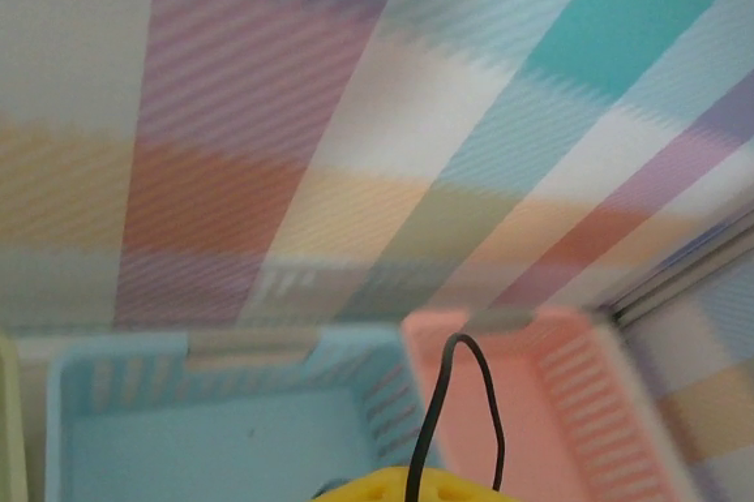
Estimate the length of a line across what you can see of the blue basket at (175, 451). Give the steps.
True size ≈ 21.1 cm
Edge pixels: (47, 477), (401, 463)
Apparent size = √((401 - 47)² + (477 - 463)²) = 354 px
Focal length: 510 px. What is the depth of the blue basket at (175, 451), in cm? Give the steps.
Distance = focal length · true size / apparent size = 510 · 21.1 / 354 = 30.4 cm
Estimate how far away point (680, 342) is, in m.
0.65
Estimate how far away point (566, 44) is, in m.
0.27
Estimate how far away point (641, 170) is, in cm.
40.5
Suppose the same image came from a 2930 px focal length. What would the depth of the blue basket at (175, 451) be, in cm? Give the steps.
Distance = focal length · true size / apparent size = 2930 · 21.1 / 354 = 174.6 cm
